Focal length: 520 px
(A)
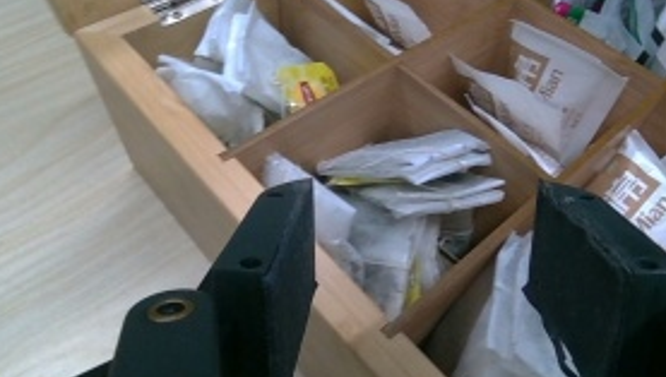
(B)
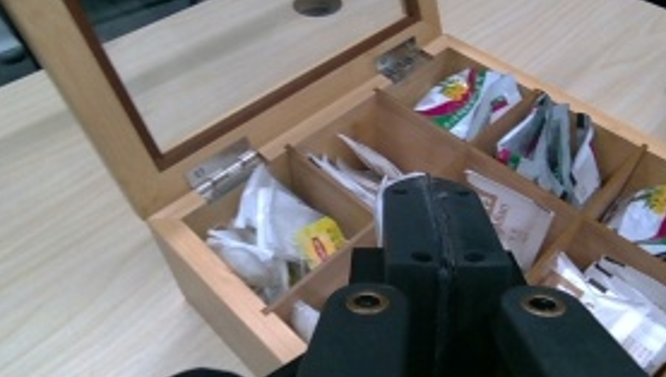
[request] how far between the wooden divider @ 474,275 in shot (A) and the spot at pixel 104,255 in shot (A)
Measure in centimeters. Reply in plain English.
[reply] 15.3 cm or so.
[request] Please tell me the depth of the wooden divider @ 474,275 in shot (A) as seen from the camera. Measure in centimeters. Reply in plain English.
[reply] It's about 14.3 cm away.
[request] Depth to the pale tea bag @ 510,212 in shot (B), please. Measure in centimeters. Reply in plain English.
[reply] Estimated at 26.5 cm.
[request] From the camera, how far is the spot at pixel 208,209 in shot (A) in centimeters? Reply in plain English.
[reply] About 16.6 cm.
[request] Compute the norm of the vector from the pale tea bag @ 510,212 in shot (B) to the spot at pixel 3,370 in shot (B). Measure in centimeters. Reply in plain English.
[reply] They're about 28.1 cm apart.
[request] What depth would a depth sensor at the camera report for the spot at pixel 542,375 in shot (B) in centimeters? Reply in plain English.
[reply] That's 5.9 cm.
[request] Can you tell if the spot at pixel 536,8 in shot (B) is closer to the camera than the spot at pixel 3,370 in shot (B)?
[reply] No.
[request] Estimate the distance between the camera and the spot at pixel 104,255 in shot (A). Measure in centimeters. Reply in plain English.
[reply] Depth: 22.0 cm.
